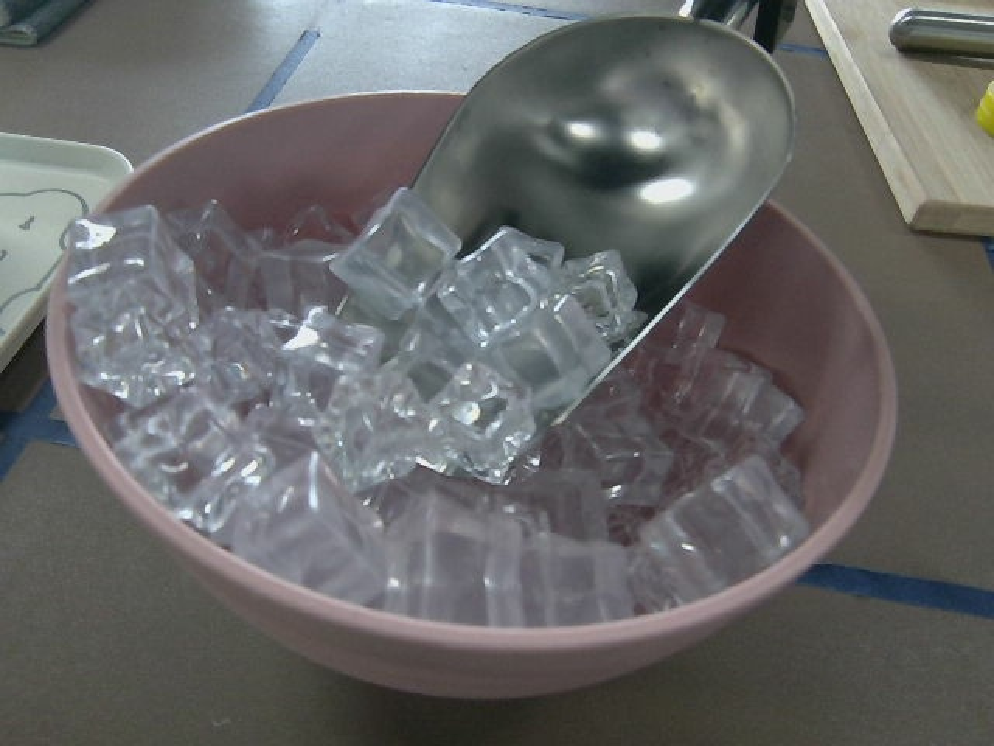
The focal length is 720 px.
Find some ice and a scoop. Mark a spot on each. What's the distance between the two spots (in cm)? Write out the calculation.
Ice: pixel (392, 264), depth ≈ 19.7 cm
Scoop: pixel (632, 135), depth ≈ 21.4 cm
Offset across the image ≈ 8.0 cm
Depth offset = 21.4 − 19.7 = 1.7 cm
Distance = √(offset across the image² + depth offset²) = √(8.0² + 1.7²) = 8.2 cm
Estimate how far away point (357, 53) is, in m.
0.451
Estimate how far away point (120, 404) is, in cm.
16.2
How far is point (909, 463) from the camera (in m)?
0.275
